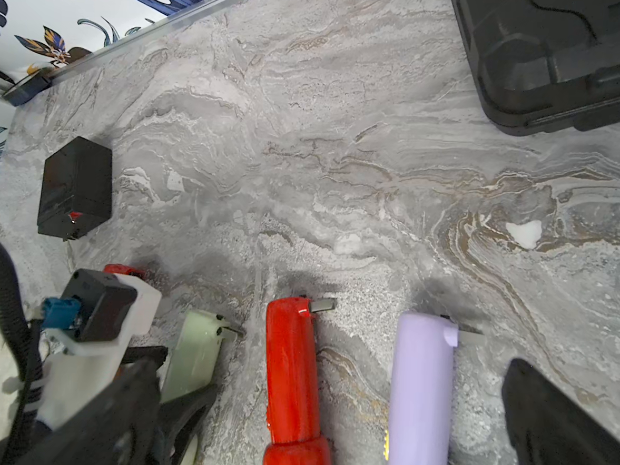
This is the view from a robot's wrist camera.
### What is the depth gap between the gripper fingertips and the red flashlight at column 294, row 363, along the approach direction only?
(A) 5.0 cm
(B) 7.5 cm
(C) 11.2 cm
C

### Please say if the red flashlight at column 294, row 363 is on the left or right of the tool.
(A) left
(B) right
A

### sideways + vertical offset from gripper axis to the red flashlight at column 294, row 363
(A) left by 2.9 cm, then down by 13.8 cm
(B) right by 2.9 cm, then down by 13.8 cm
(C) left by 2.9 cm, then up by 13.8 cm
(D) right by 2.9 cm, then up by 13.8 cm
A

